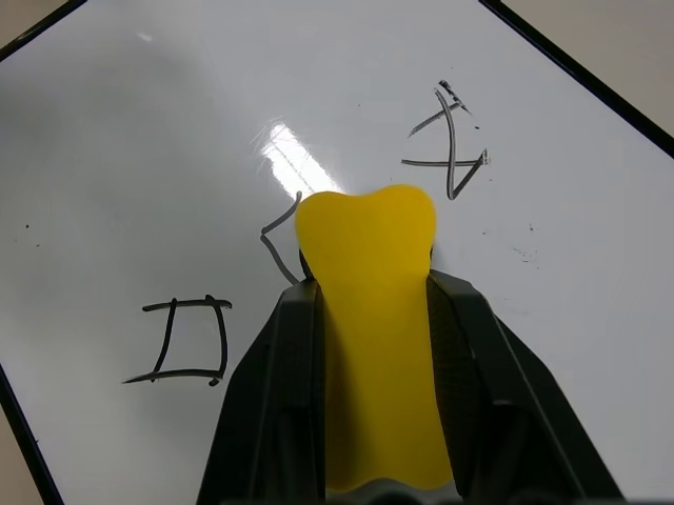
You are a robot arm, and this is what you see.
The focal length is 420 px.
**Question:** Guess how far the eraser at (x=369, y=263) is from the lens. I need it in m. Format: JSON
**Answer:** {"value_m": 0.097}

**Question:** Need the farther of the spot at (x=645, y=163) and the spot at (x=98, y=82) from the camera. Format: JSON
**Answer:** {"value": "spot at (x=98, y=82)"}

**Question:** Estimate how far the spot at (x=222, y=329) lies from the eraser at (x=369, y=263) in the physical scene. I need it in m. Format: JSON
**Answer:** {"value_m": 0.054}

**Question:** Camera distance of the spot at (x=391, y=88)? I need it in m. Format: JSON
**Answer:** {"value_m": 0.142}

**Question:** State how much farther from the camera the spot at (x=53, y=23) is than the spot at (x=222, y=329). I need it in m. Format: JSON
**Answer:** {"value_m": 0.035}

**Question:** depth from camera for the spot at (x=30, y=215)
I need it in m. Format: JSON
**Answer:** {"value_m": 0.140}

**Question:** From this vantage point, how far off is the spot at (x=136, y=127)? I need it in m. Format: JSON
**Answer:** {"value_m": 0.145}

